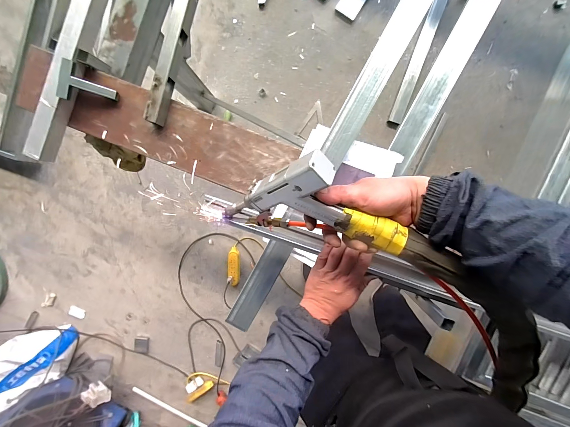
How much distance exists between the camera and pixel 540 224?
10.00 inches

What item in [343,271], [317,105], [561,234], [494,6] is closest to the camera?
[561,234]

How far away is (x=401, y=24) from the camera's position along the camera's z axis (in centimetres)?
55.1

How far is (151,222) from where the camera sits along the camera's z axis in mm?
1296

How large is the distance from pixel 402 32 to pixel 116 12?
69.0 cm

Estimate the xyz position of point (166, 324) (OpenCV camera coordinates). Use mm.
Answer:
(-616, 575, 1321)

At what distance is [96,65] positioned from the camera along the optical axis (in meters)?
0.597

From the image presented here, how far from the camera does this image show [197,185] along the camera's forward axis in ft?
4.142

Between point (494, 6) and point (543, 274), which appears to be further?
point (494, 6)

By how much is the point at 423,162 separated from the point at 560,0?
0.936 meters

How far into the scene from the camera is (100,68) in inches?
23.86

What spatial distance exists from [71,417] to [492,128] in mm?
2302

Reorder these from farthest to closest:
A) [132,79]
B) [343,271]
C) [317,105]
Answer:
1. [317,105]
2. [132,79]
3. [343,271]

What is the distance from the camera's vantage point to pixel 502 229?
273 millimetres

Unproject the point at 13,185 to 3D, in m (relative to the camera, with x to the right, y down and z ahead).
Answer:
(-1.336, -0.138, 1.257)

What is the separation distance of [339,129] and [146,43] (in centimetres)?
56.6

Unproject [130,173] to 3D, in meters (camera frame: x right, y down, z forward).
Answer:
(-0.759, -0.194, 1.251)

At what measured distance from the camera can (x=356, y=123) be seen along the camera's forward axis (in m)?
0.570

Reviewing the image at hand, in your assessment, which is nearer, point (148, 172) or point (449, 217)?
point (449, 217)

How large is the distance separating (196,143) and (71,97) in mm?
301

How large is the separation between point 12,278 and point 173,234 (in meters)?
0.855

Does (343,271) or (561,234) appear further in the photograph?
(343,271)

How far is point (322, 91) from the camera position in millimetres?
1219
